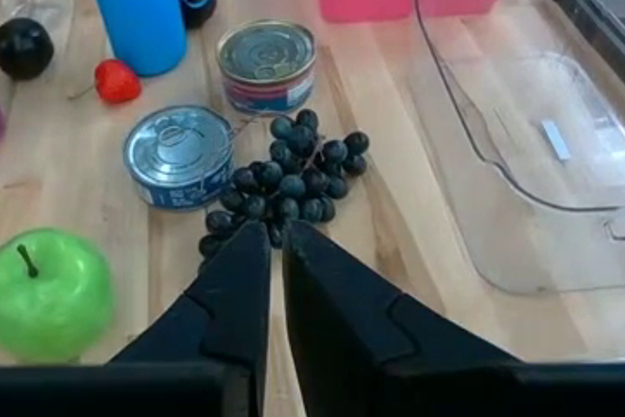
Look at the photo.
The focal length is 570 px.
Q1. Is the width of the blue-labelled tin @ (177, 149) shorter than 10 cm?
A1. Yes.

Q2. When the green apple is moved to the blue-labelled tin @ (177, 149), does it go right or left in the photo?
A2. Right.

Q3. To get the green apple to the blue-labelled tin @ (177, 149), which way does it have to go in the frame: down or up?
A3. Up.

